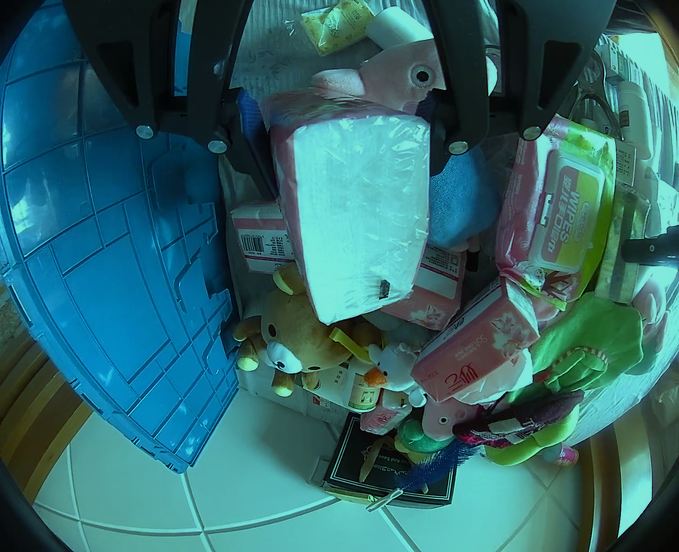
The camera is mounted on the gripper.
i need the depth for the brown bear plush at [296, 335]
27.4 cm

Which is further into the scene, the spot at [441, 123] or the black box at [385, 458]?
The black box at [385, 458]

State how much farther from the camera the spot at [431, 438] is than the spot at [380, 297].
20.3 cm

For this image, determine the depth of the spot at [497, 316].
16.7 cm

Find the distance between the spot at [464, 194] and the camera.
17.6 cm

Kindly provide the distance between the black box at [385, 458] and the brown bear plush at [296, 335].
39.7 cm

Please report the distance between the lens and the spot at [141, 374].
18.5 cm

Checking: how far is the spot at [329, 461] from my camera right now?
50.9 cm

